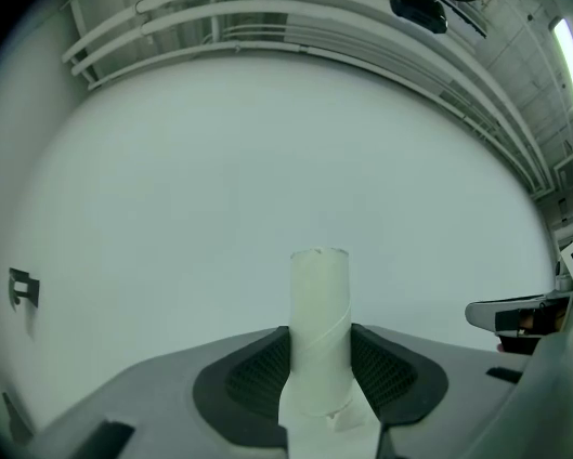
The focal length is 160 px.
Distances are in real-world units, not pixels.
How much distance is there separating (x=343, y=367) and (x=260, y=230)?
28.4 cm

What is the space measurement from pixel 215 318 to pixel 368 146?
2.068 feet

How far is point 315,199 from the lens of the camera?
368mm

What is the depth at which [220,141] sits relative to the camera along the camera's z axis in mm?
439

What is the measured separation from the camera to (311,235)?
0.333 metres

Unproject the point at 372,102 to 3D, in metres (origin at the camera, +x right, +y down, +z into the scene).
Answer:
(0.393, -0.643, 0.634)

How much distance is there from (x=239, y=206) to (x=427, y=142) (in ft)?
2.818

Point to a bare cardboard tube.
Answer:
(320, 303)

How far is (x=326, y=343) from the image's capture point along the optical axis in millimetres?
78

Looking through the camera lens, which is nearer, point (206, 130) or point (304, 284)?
point (304, 284)

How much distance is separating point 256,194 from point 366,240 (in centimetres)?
26.8

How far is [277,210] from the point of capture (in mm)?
352

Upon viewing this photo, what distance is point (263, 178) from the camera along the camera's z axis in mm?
385

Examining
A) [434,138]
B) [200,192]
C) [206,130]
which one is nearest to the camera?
[200,192]

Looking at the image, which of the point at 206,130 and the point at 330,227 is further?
the point at 206,130

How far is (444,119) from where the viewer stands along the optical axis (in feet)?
2.505

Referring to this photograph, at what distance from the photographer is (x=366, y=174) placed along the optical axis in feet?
1.365

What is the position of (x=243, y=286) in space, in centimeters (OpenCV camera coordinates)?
(-8.1, 10.3, 28.9)
